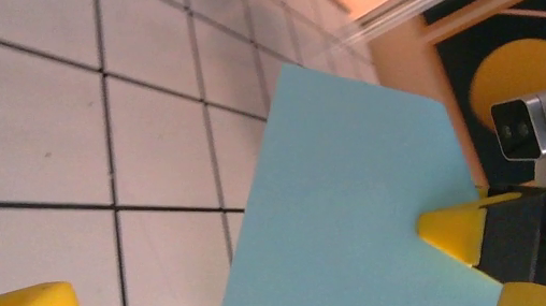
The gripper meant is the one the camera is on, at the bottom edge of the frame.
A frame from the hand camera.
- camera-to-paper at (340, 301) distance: 249 mm
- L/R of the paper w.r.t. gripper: right
